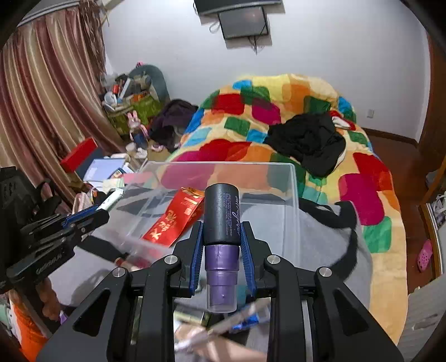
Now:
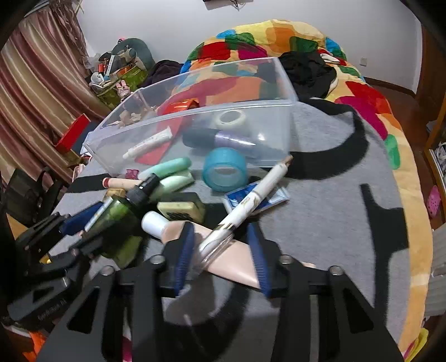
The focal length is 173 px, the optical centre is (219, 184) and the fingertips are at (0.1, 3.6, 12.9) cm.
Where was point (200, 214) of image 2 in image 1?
[205, 321]
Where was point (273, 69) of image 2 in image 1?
[286, 180]
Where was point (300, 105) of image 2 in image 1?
[304, 219]
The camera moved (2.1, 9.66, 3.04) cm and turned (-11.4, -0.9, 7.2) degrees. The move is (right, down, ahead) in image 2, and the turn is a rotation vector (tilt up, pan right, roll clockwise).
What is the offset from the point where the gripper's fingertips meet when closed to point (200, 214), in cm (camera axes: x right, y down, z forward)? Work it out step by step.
Match in image 1: (205, 321)
Lens distortion: too large to triangulate
Depth by eye ≈ 14.2 cm
Right of the camera = (x − centre x) × depth / focal length = (200 − 219) × 14.2 / 173 = -1.6 cm
Down from the camera = (y − centre y) × depth / focal length = (214 − 184) × 14.2 / 173 = 2.5 cm
From the fingertips = (right, down, depth) − fingertips = (-1.6, 2.5, 14.2) − (0.1, 3.6, 12.9) = (-1.7, -1.1, 1.3) cm
Between the fingers? no
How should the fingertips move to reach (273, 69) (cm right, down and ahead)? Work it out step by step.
Match in image 1: (286, 180)
Lens distortion: too large to triangulate
Depth by eye ≈ 20.5 cm
Right of the camera ≈ 8.0 cm
Down from the camera ≈ -17.1 cm
From the fingertips = (right, down, depth) − fingertips = (8.0, -17.1, 20.5) − (0.1, 3.6, 12.9) = (7.9, -20.7, 7.6) cm
Between the fingers? no
